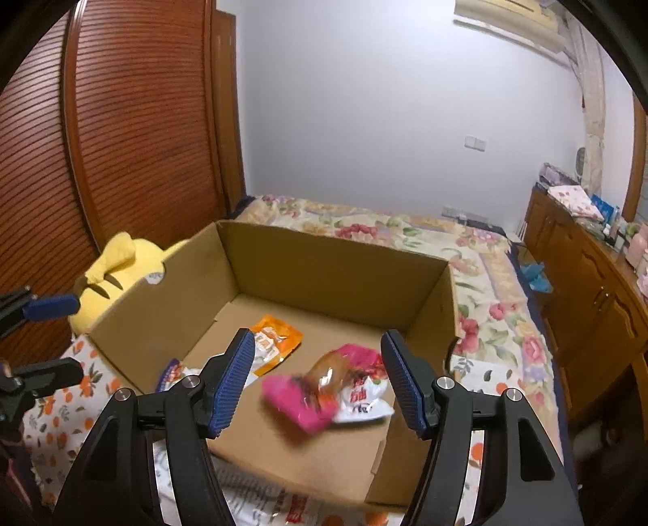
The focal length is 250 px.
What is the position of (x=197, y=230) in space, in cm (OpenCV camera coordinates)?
(-57.2, -17.9, 109.1)

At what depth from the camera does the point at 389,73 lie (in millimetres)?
1324

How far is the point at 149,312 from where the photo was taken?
0.23 m

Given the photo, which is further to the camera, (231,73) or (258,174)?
(258,174)

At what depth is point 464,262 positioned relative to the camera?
0.92 metres

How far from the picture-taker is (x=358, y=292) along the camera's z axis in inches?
11.96

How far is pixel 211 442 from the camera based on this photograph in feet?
0.63

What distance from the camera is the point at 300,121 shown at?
175.1 centimetres

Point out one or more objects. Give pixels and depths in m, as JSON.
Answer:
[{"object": "slatted wooden wardrobe", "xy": [133, 121], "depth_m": 0.589}, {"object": "pink-wrapped snack", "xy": [320, 389], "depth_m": 0.211}, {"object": "floral quilt", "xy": [477, 284], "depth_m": 0.797}, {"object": "yellow plush toy", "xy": [117, 266], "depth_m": 0.535}, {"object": "open cardboard box", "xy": [324, 259], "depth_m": 0.296}]

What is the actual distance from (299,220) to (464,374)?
105.0cm

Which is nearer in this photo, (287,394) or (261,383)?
(287,394)

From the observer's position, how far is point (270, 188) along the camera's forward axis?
2.20 m

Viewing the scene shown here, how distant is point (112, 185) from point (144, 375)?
751mm

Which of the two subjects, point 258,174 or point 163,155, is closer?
point 163,155

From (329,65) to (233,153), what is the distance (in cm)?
106.3

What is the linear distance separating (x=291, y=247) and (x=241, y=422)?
213mm

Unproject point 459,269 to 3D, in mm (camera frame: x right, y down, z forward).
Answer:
(565, 6, 883)

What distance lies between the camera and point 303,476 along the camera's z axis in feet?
0.57
